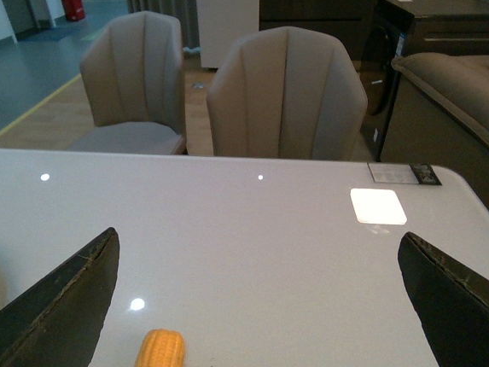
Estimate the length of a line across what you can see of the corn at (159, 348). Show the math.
Real span ~ 4.9 cm
Edges: (141, 348), (184, 348)
Apparent span = 184 - 141 = 43 px
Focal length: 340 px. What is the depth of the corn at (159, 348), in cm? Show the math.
Distance from the camera = focal length * real span / apparent span = 340 * 4.9 / 43 = 38.7 cm
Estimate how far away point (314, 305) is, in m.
0.480
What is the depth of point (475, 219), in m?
0.629
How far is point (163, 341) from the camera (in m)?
0.381
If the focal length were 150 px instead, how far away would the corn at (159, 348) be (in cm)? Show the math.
Distance from the camera = focal length * real span / apparent span = 150 * 4.9 / 43 = 17.1 cm
